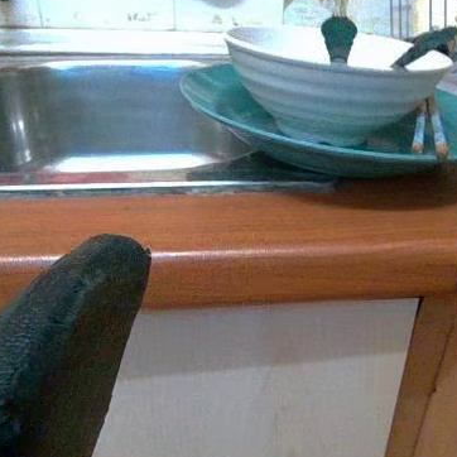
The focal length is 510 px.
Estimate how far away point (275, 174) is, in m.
0.328
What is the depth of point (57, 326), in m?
0.067
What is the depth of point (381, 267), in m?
0.265
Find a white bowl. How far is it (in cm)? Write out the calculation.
Pixel: (318, 100)
Edges: (240, 77), (425, 98)
Span in pixels = √((425 − 240)² + (98 − 77)²) = 186 px
Physical span ≈ 12.1 cm
Distance from the camera = focal length × physical span ÷ span in pixels = 510 × 12.1 ÷ 186 = 33.2 cm
